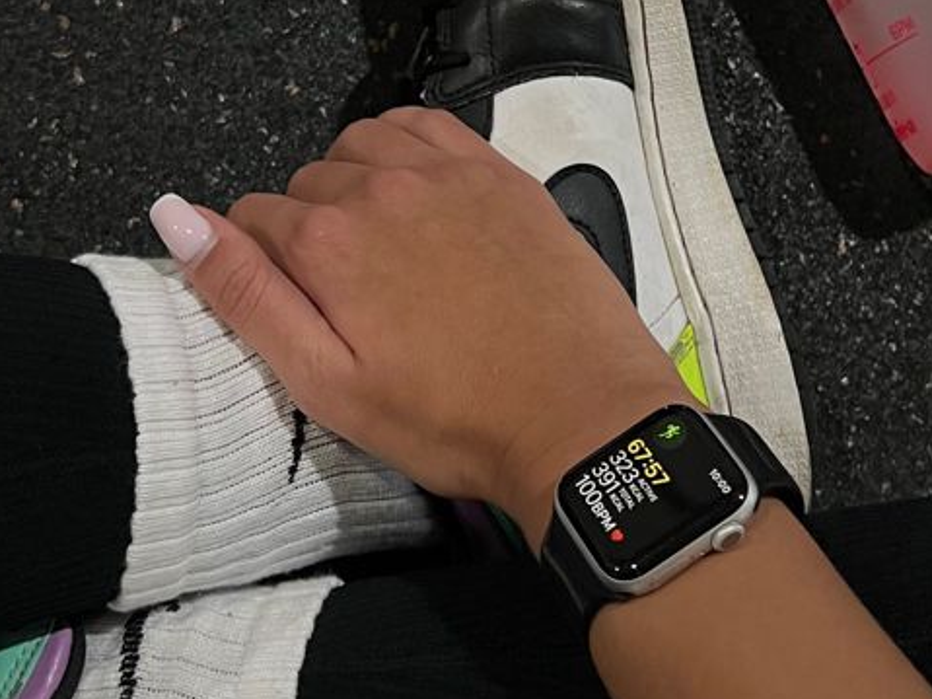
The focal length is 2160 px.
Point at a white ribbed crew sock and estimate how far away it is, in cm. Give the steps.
Pixel: (232, 456)
Edge pixels: (76, 259), (316, 563)
Size in the image = sqrt((316 - 76)^2 + (563 - 259)^2) = 387 px
Physical size: about 10.6 cm
Depth = focal length * physical size / size in the image = 2160 * 10.6 / 387 = 59.2 cm
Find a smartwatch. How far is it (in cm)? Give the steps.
Pixel: (658, 505)
Edge pixels: (547, 569), (765, 441)
Size in the image = sqrt((765 - 547)^2 + (569 - 441)^2) = 253 px
Physical size: about 5.9 cm
Depth = focal length * physical size / size in the image = 2160 * 5.9 / 253 = 50.4 cm
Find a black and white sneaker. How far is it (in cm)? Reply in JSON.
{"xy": [596, 55], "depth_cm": 69.9}
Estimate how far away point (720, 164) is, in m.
0.71
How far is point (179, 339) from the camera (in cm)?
59.1
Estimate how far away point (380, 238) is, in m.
0.57
